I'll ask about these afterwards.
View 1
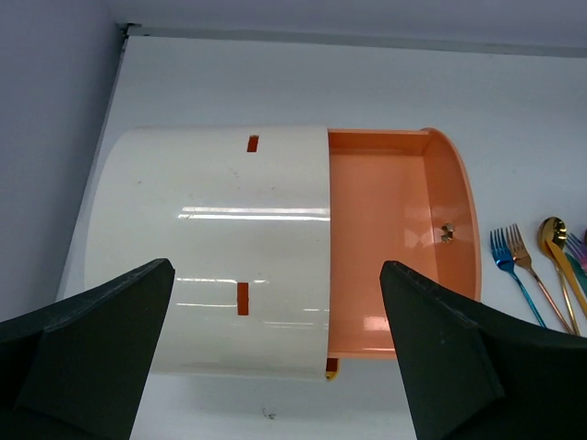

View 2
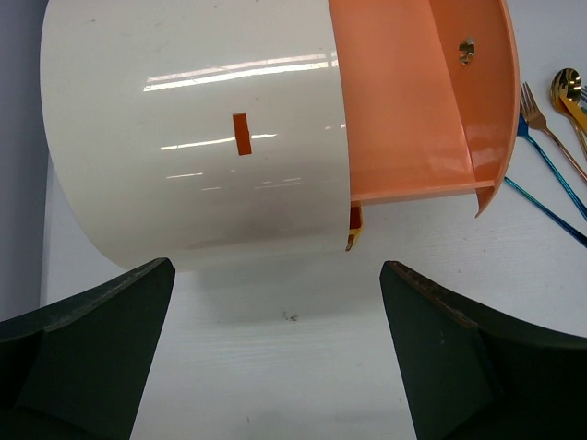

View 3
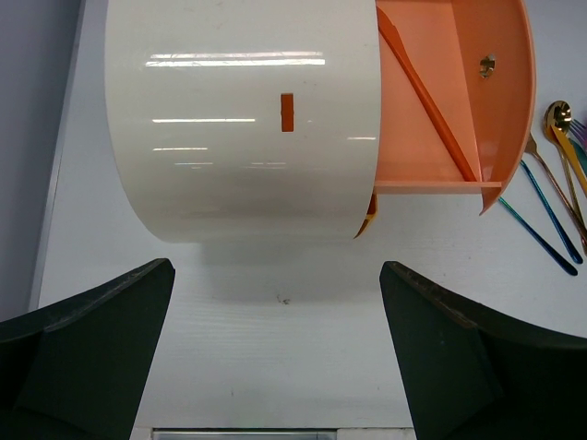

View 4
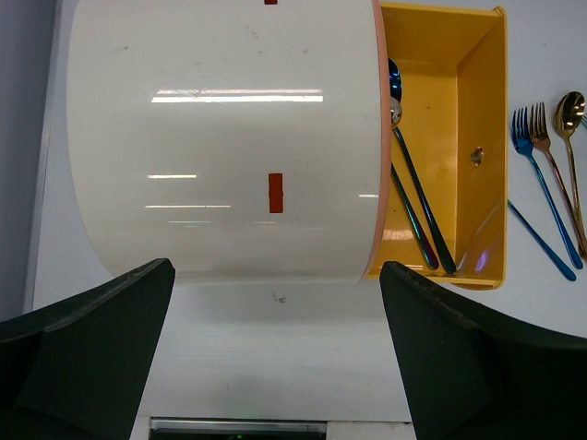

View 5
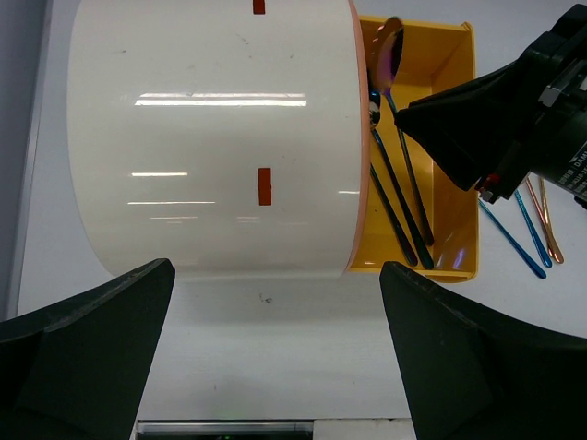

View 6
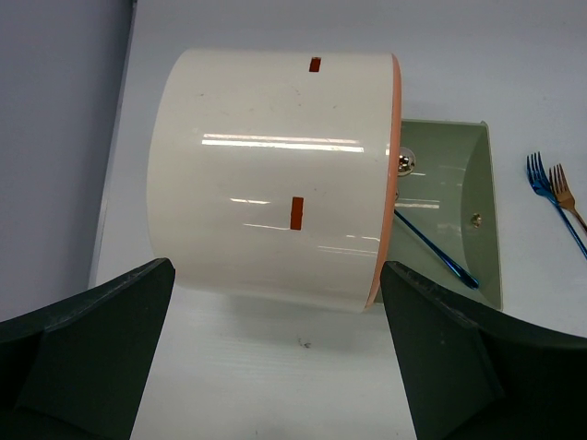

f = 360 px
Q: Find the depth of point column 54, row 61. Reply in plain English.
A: It's 468 millimeters away.
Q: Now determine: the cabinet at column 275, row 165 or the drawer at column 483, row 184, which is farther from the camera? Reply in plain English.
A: The drawer, it's more distant.
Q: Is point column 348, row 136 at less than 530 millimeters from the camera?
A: Yes
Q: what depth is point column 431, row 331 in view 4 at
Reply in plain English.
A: That's 100 millimeters.
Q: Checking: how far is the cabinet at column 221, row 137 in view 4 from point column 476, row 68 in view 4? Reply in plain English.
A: I get 260 millimeters.
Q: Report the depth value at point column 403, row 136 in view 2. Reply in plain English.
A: 248 millimeters, roughly.
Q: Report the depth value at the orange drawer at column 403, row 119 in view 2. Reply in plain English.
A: Depth: 251 millimeters.
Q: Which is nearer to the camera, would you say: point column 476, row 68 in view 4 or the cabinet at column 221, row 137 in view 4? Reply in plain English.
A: Closer: the cabinet at column 221, row 137 in view 4
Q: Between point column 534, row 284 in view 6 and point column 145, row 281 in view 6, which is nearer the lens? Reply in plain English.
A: The closer one is point column 145, row 281 in view 6.
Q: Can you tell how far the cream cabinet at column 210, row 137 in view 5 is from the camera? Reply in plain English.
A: It's about 199 millimeters away.
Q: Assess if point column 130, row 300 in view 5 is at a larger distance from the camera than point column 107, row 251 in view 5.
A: No
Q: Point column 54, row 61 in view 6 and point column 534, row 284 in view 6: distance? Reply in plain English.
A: Close to 678 millimeters.
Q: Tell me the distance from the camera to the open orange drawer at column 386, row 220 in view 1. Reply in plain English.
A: It's roughly 313 millimeters from the lens.
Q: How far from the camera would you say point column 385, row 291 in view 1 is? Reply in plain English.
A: Maybe 147 millimeters.
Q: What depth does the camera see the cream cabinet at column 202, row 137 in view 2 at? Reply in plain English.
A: Approximately 189 millimeters.
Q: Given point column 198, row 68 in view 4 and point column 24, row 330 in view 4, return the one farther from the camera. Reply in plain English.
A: Point column 198, row 68 in view 4 is farther.
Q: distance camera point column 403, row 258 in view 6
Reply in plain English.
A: The depth is 459 millimeters.
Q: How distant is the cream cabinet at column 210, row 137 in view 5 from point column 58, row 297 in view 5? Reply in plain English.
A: Around 333 millimeters, point to point.
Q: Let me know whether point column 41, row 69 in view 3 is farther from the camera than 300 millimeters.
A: Yes
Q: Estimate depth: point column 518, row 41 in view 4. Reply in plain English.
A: I'd estimate 470 millimeters.
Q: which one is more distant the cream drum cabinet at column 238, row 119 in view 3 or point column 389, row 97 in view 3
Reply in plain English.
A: Point column 389, row 97 in view 3 is the farther one.
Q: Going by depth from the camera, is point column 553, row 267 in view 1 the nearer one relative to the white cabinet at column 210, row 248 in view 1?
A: No
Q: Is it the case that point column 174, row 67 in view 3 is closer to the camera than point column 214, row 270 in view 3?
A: Yes
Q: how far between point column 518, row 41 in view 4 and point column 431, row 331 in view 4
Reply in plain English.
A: My estimate is 520 millimeters.
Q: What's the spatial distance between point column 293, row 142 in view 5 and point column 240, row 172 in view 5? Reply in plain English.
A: I'd say 34 millimeters.
